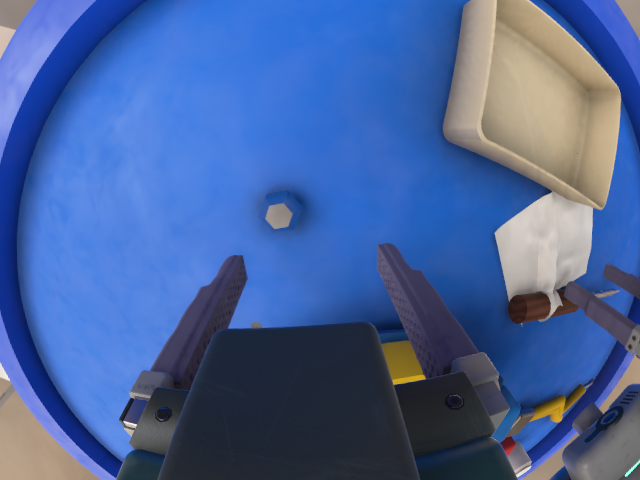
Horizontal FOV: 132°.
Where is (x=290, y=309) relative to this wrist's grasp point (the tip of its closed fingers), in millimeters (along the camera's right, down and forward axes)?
(-18, 43, 53)

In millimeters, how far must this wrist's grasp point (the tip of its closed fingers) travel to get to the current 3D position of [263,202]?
51

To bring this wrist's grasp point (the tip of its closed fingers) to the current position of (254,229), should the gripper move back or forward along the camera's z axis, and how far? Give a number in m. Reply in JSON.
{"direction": "forward", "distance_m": 0.030}

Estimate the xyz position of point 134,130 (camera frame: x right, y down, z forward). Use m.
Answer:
(-0.140, -0.083, 0.167)

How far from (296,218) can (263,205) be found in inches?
0.93

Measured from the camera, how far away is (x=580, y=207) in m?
0.205

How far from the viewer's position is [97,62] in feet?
0.468

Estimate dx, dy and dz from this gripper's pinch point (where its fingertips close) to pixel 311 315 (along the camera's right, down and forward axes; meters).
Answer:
(-0.001, 0.049, 0.057)

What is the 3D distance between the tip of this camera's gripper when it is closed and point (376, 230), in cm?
6.4

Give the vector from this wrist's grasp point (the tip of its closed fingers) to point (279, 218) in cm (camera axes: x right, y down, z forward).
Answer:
(-2.0, -2.7, 0.9)

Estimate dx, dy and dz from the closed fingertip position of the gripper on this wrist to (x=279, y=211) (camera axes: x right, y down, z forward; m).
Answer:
(-0.020, -0.032, 0.007)

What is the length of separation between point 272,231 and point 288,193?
0.028 metres

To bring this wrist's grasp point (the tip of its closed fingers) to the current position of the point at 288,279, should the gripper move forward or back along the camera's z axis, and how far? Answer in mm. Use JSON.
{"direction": "forward", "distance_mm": 45}

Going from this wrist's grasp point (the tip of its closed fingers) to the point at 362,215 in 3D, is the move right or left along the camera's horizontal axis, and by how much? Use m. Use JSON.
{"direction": "right", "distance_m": 0.037}

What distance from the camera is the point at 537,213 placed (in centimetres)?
21.1

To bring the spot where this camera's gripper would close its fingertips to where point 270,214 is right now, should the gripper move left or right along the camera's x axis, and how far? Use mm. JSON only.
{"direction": "left", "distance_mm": 26}

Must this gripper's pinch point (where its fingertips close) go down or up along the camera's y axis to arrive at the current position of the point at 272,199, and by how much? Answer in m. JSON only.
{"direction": "up", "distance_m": 0.040}

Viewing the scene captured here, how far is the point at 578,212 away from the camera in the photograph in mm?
207

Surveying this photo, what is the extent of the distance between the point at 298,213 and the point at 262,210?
2.4 cm

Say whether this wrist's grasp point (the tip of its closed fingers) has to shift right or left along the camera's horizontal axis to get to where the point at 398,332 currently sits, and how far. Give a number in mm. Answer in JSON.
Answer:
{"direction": "right", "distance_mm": 69}
